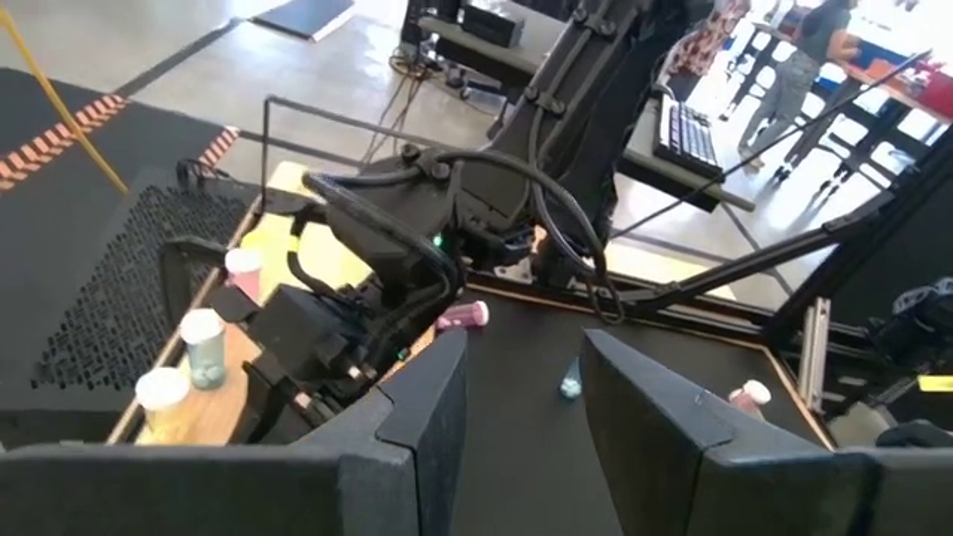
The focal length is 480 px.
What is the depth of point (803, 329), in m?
0.691
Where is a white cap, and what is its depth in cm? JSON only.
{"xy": [164, 381], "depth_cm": 28.7}
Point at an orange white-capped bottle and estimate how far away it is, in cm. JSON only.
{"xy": [749, 396], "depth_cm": 53.3}
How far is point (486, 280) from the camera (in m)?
0.617
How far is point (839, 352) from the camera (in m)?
0.742
